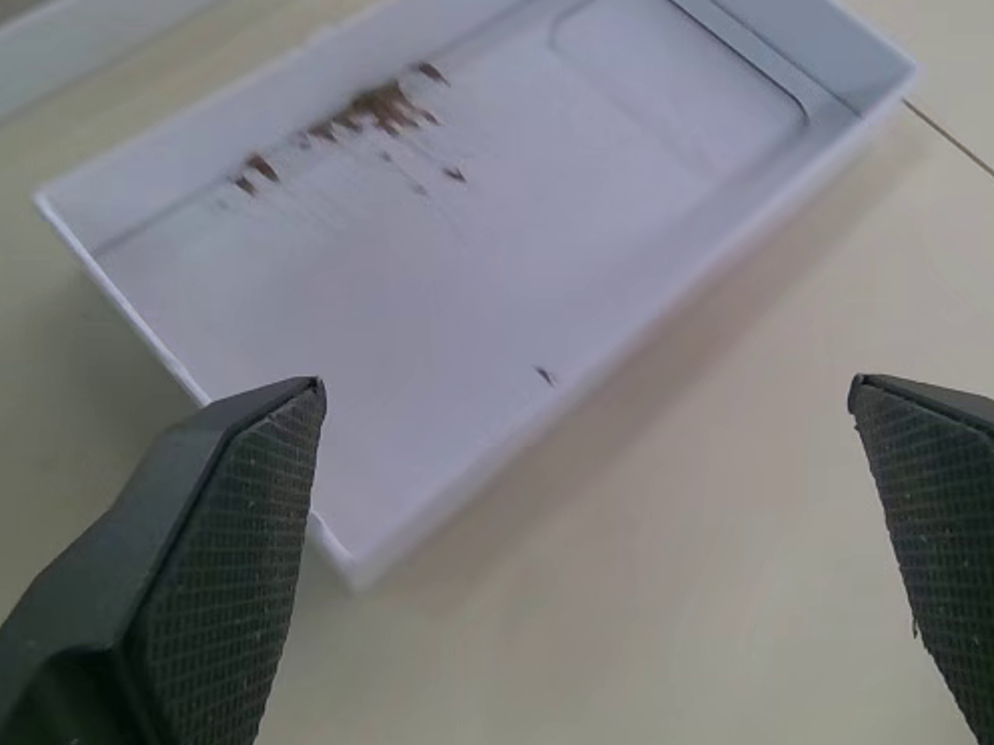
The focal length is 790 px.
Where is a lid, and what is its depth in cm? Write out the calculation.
Position in the image: (473, 209)
Edges: (369, 12), (644, 341)
Span in the image = sqrt((644 - 369)**2 + (341 - 12)**2) = 429 px
True span ~ 14.8 cm
Distance = focal length * true span / span in the image = 790 * 14.8 / 429 = 27.3 cm
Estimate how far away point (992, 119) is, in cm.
32.2
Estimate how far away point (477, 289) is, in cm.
26.1
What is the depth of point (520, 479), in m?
0.227
